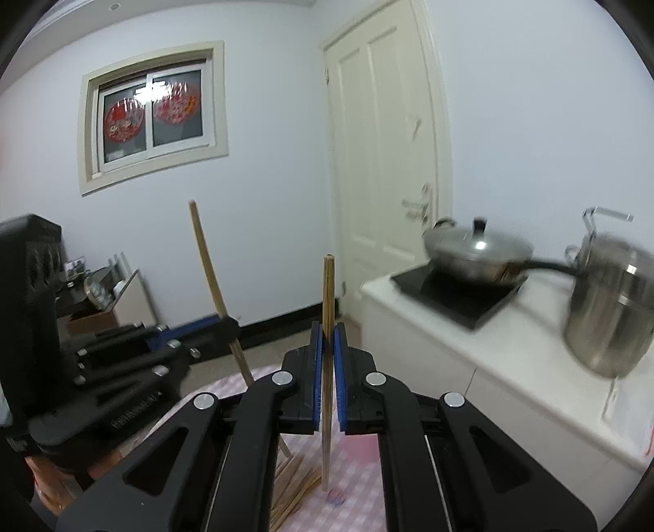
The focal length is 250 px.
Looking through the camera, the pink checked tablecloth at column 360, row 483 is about 26 cm away.
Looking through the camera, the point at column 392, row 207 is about 121 cm away.
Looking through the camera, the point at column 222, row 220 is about 146 cm away.
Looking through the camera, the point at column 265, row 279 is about 169 cm away.
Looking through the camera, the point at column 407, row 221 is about 113 cm away.
